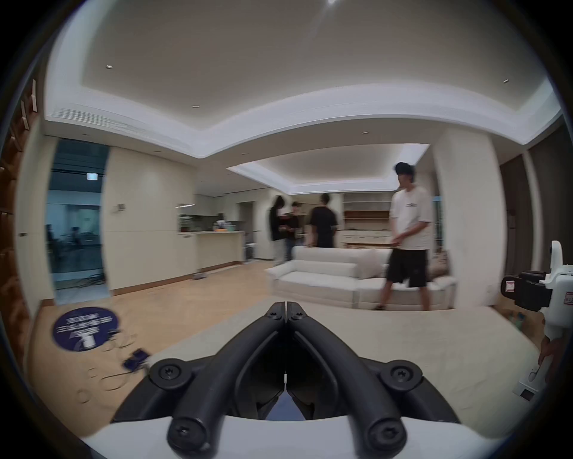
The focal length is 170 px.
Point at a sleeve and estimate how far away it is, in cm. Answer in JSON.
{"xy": [426, 212], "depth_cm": 119.7}
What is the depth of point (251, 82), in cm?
143.7
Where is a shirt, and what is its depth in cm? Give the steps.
Location: (323, 217)
Edges: (319, 246), (326, 207)
Size in the image = √((326 - 319)² + (246 - 207)²) = 40 px
Real size ≈ 71.9 cm
Distance = focal length · real size / size in the image = 170 · 71.9 / 40 = 305.6 cm
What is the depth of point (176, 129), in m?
2.079
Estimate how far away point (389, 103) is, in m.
1.428
